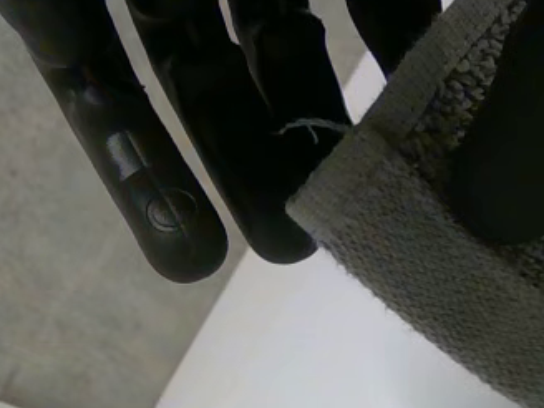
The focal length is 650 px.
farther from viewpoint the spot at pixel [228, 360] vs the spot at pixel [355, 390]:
spot at pixel [228, 360]
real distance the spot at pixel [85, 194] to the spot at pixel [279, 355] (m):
0.266
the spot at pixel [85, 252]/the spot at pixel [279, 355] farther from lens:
spot at pixel [85, 252]
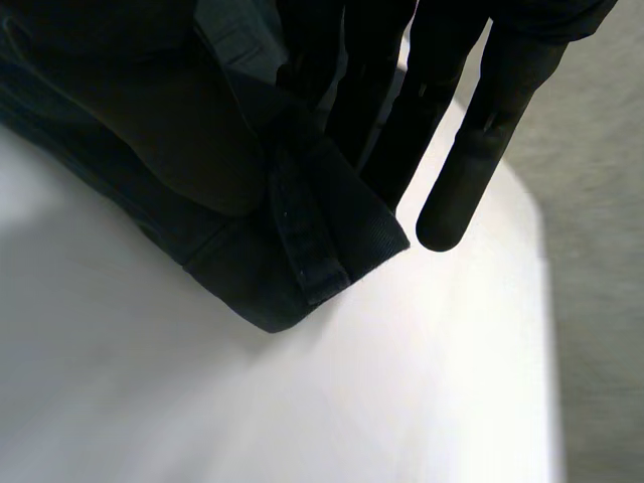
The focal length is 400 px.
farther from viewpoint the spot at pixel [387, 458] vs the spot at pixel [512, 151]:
spot at pixel [512, 151]
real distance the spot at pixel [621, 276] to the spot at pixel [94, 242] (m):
0.742
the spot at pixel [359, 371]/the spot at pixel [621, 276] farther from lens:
spot at pixel [621, 276]
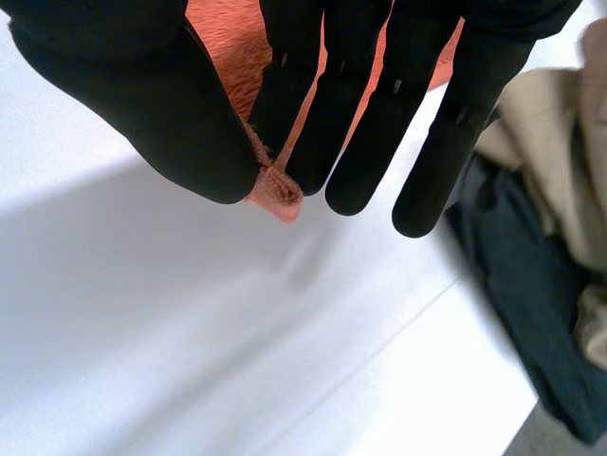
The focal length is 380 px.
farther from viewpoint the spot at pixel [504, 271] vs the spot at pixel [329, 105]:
spot at pixel [504, 271]
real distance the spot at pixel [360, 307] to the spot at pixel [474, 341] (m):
0.108
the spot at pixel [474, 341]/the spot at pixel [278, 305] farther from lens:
spot at pixel [474, 341]
